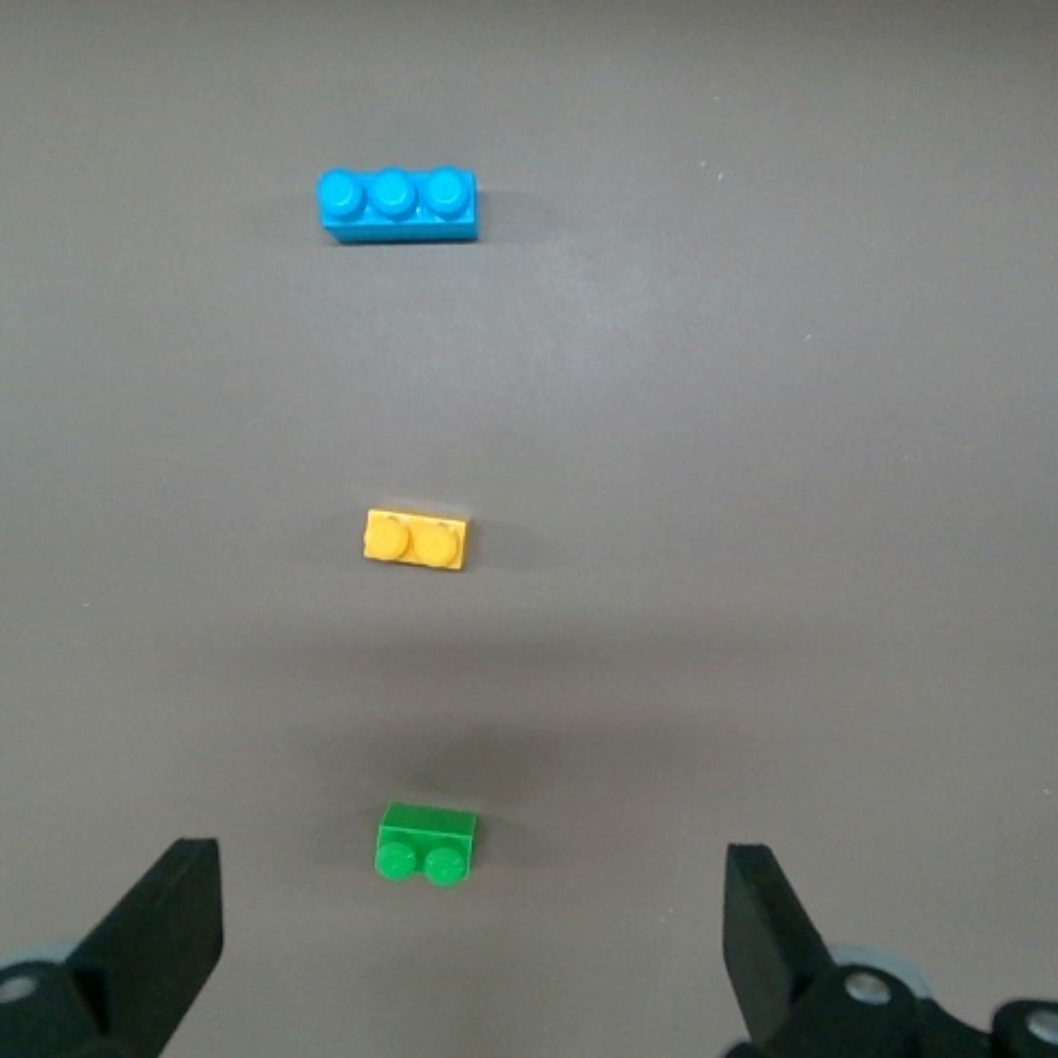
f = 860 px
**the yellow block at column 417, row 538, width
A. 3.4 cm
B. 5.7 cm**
A.

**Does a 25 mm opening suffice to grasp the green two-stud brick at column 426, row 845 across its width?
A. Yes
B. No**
B.

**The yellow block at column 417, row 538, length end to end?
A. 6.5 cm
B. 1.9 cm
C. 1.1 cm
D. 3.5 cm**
A.

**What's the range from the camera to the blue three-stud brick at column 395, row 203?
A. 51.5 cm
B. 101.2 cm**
A.

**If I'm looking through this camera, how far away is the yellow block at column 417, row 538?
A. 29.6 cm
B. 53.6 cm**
B.

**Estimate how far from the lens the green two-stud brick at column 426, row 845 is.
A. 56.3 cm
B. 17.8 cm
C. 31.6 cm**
A.

